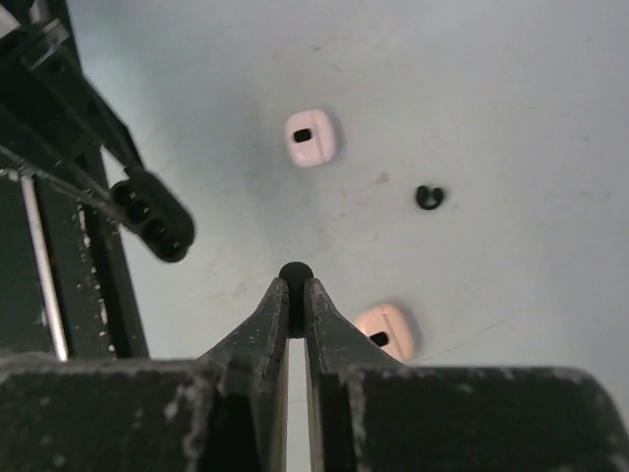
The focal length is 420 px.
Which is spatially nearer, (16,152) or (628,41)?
(16,152)

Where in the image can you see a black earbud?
(295, 272)

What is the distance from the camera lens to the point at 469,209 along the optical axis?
15.60 inches

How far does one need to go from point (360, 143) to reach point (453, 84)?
0.107m

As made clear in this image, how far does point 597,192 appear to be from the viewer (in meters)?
0.389

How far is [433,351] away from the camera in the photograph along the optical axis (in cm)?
38.2

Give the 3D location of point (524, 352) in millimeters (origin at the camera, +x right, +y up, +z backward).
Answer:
(184, -102, -376)

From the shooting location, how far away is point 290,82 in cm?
42.8

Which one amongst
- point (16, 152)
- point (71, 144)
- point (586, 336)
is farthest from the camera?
point (586, 336)

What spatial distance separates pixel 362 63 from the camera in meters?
0.424

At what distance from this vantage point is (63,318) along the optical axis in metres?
0.412

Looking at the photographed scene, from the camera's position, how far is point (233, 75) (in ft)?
1.423

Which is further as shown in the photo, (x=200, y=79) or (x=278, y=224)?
(x=200, y=79)

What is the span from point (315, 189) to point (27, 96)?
0.243 metres

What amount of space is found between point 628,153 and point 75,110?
453 millimetres

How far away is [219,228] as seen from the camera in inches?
16.28

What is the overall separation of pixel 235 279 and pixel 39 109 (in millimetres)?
215

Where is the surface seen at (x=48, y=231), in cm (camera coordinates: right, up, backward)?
(-27.6, 0.5, -42.5)
